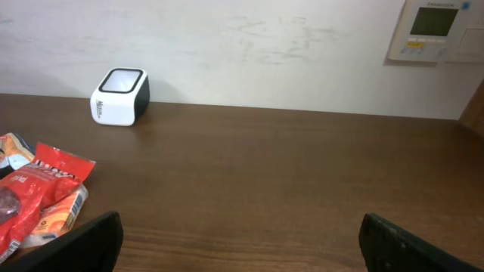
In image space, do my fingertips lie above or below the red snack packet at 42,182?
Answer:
below
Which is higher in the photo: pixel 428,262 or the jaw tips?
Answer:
the jaw tips
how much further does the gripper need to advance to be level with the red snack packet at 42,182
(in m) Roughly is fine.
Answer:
about 0.15 m
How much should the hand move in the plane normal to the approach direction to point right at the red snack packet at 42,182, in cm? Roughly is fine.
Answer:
left: 22 cm and down: 9 cm
